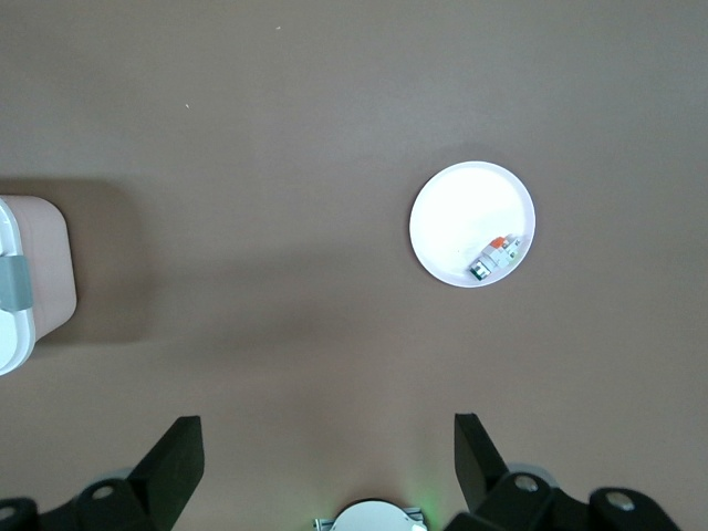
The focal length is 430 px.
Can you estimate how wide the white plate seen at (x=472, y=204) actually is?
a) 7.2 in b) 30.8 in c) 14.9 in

a

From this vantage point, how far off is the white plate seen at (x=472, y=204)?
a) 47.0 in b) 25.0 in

b

